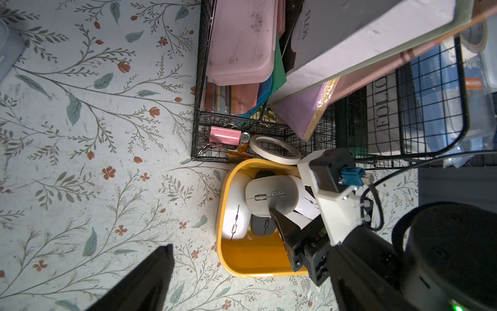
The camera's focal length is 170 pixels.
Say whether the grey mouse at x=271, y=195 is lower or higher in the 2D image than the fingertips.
Higher.
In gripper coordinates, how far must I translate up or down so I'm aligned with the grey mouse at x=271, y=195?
8.6 centimetres down.
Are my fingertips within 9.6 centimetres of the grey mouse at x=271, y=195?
No.
